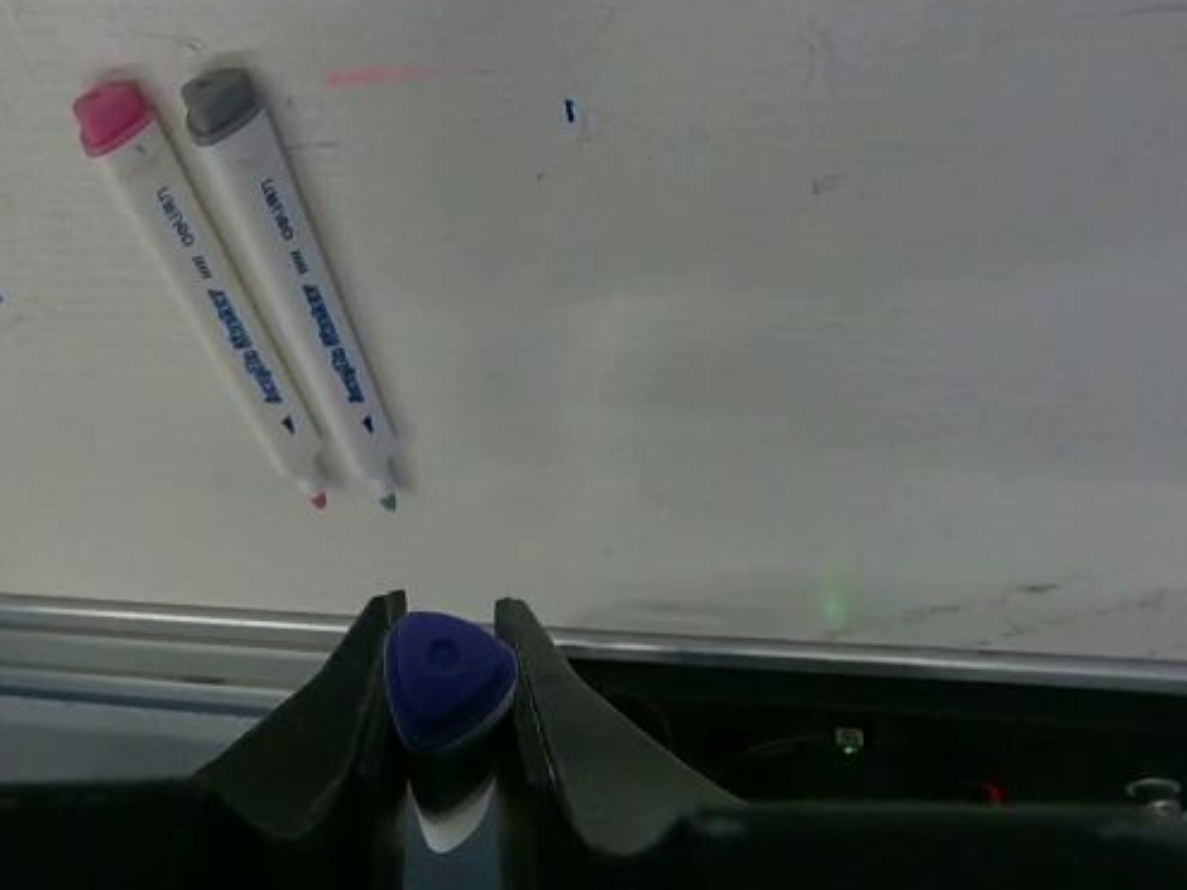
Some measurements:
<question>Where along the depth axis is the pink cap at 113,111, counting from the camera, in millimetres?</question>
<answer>155</answer>
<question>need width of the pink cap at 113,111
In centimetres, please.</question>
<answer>1.2</answer>
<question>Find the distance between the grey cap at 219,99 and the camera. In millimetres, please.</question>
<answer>149</answer>
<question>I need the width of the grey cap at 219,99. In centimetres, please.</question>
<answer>1.2</answer>
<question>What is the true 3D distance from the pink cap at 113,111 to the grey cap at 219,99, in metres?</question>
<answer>0.020</answer>
